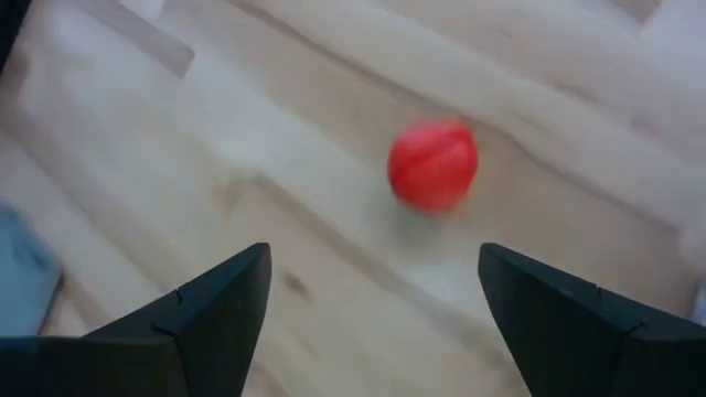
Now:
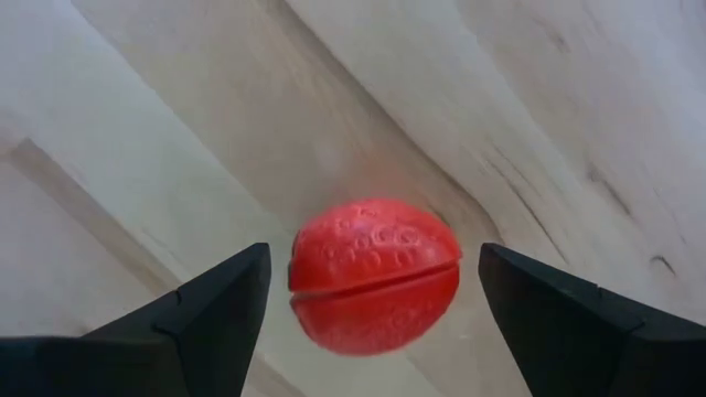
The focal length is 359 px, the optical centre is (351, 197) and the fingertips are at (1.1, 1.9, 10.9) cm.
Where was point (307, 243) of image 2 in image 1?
[395, 150]
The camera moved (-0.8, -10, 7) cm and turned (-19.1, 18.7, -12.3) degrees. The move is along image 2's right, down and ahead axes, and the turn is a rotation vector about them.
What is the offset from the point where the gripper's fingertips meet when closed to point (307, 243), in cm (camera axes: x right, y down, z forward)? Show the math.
Match in image 1: (395, 150)
Lens distortion: small
Corrected for the turn = (395, 150) rotated by (19.1, -18.7, 12.3) degrees = (299, 15)
Parallax in y = 15 - 243 = -228 px
Pixels from centre = 15 - 197 = -182 px
Depth = (focal length * move down - pixels from centre * move ahead) / parallax = (359 * (-10) - (-182) * 7) / (-228) = (-3590 - (-1274)) / (-228) = -2316 / (-228) = 10.2 cm
Right of the camera = (x - centre x) * depth / focal length = (307 - 351) * 10.2 / 359 = -1.3 cm
Down from the camera = (y - centre y) * depth / focal length = (243 - 197) * 10.2 / 359 = 1.3 cm
Offset = (right, down, depth) - fingertips = (-1.3, 1.3, 10.2) - (1.1, 1.9, 10.9) = (-2.4, -0.6, -0.7) cm
Is that point where the fingertips would close? maybe
